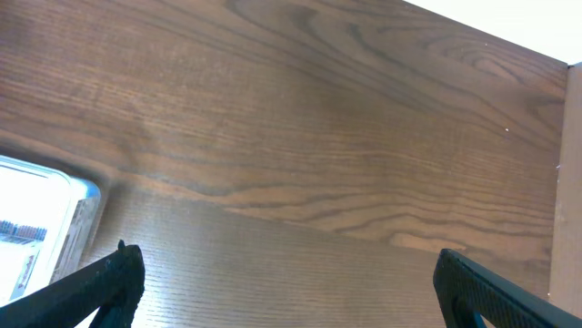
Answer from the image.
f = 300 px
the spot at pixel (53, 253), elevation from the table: 4.7 cm
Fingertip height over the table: 27.0 cm
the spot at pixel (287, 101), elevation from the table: 0.0 cm
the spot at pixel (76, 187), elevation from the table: 3.8 cm
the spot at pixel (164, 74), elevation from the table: 0.0 cm
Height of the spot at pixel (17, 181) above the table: 3.0 cm
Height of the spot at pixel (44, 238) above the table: 3.0 cm
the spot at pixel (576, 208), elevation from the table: 2.2 cm
